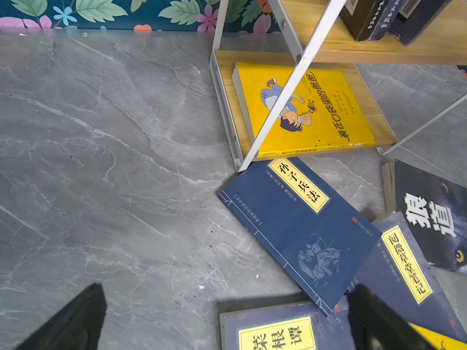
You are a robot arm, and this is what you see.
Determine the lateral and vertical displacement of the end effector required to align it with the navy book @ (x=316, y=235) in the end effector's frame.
right 0.113 meters, down 0.150 meters
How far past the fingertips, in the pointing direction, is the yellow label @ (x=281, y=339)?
0.098 meters
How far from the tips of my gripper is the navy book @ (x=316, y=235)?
0.266 meters
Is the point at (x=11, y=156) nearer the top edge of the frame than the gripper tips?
yes
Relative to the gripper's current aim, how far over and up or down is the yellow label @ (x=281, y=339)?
right 0.056 meters, down 0.207 meters
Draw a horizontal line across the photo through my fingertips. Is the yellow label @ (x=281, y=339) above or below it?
below
